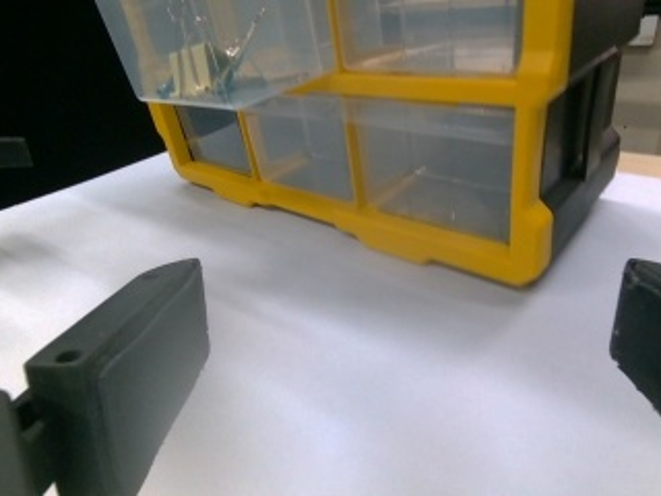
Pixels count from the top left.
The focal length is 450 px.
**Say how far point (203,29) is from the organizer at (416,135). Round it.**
Approximately 13cm.

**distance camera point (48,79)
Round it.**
Approximately 111cm.

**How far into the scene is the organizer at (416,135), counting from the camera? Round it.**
Approximately 27cm.

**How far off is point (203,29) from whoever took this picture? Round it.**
Approximately 23cm.

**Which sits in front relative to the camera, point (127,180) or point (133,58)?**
Point (133,58).

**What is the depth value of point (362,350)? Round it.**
Approximately 24cm.

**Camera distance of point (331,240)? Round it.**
Approximately 34cm.

